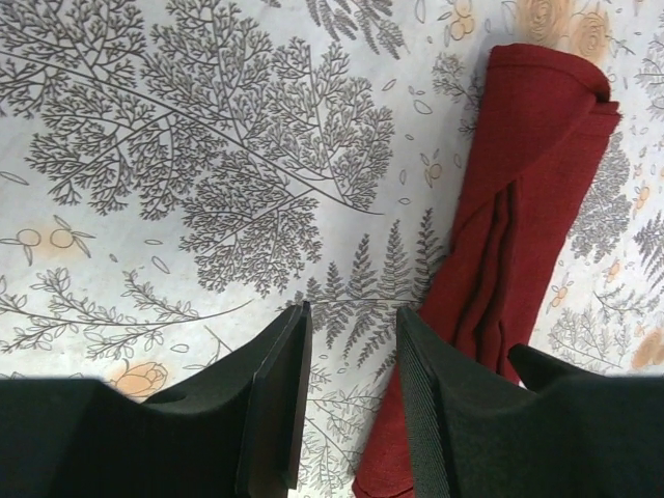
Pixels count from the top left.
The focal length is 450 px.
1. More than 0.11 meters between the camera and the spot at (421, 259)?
Yes
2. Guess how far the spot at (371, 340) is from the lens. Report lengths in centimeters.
23.8 centimeters
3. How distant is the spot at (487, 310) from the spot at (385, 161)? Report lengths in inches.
3.8 inches
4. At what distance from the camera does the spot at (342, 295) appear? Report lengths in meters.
0.217 meters
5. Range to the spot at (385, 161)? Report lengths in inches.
7.9 inches
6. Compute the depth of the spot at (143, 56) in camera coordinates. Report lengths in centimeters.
14.5 centimeters
